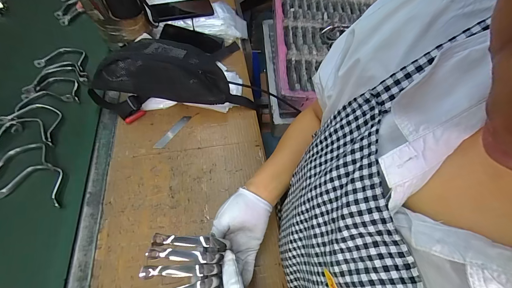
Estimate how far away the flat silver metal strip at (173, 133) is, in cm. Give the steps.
Opposite edges: (188, 116), (157, 148)
Real size ≈ 10.1 cm
Size in pixels = √((188 - 157)² + (148 - 116)²) = 45 px
Focal length ≈ 240 px
Distance = focal length × real size / size in pixels = 240 × 10.1 / 45 = 53.9 cm
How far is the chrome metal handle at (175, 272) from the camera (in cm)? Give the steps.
Opposite edges: (139, 272), (221, 270)
Real size ≈ 10.0 cm
Size in pixels = √((221 - 139)² + (272 - 270)²) = 82 px
Distance = focal length × real size / size in pixels = 240 × 10.0 / 82 = 29.3 cm
